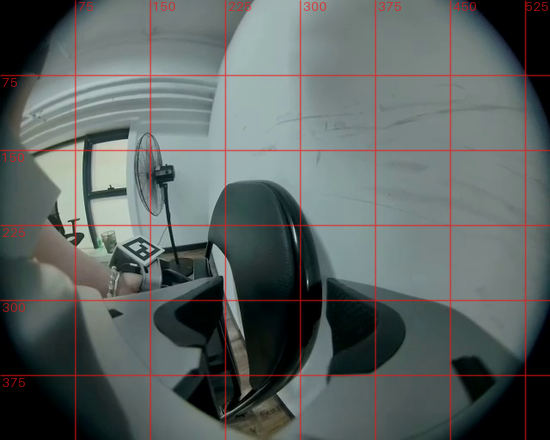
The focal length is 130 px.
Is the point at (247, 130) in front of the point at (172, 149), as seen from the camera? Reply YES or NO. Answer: YES
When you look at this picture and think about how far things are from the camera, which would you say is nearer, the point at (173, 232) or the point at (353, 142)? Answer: the point at (353, 142)
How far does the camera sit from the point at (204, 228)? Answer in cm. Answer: 169.4 centimeters
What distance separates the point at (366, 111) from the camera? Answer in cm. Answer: 6.7 centimeters
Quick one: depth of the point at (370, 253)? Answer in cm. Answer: 7.7 centimeters
